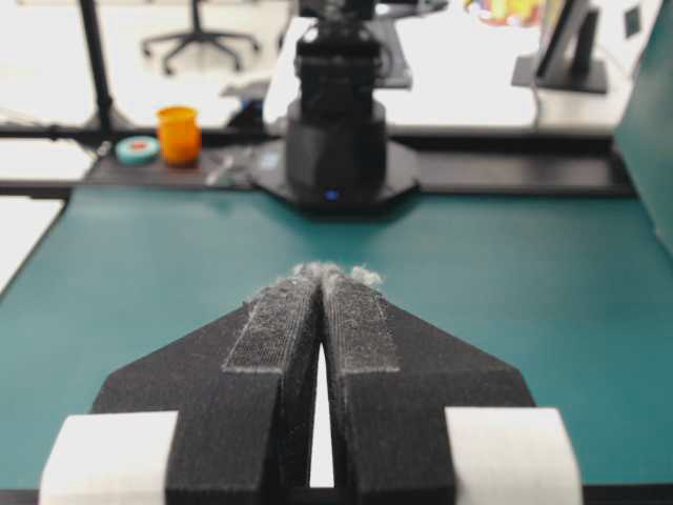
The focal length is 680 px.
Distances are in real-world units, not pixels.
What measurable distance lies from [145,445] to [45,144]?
111.7 cm

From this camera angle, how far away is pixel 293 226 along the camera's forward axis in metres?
0.811

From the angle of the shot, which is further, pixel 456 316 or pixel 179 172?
pixel 179 172

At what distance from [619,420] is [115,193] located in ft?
2.176

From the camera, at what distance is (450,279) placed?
70.7 cm

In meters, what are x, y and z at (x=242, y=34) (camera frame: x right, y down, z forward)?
(-0.482, -1.222, 3.660)

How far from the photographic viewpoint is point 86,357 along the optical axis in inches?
23.13

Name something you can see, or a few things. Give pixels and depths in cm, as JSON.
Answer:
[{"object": "orange cup", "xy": [180, 136], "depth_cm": 97.8}]

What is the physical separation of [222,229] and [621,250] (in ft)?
1.491

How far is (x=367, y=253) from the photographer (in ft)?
2.473

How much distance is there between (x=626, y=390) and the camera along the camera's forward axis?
0.554 meters

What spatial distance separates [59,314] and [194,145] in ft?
1.375

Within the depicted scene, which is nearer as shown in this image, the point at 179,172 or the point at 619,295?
the point at 619,295

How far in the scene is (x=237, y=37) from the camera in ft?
12.048

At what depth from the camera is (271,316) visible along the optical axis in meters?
0.118

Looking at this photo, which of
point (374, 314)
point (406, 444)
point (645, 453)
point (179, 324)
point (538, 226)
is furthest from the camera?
point (538, 226)

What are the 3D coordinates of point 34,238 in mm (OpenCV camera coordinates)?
(-348, -28, 798)

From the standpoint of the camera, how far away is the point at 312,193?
2.853 feet
